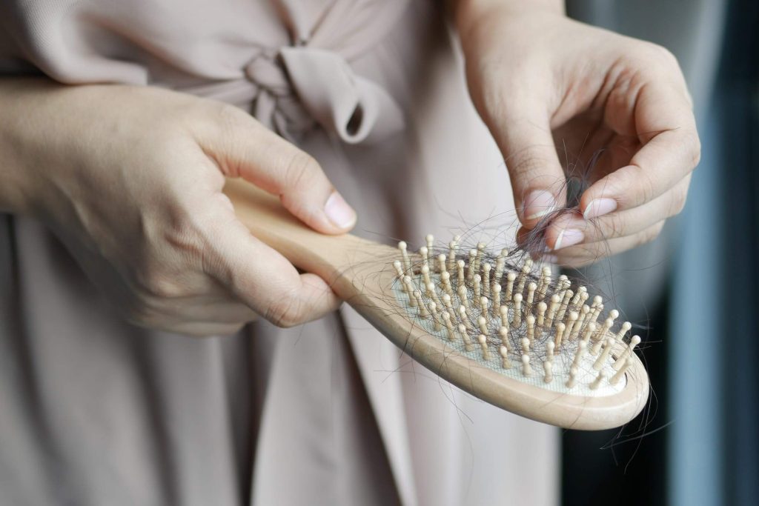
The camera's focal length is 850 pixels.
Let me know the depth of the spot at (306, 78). 367mm
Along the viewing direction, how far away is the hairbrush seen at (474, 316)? 329mm
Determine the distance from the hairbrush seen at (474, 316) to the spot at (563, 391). 47mm
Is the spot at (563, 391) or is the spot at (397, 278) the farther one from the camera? The spot at (397, 278)
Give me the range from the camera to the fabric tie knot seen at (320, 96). 368mm
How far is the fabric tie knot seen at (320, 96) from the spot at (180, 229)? 85mm
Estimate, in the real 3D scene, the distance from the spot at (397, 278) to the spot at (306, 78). 96mm
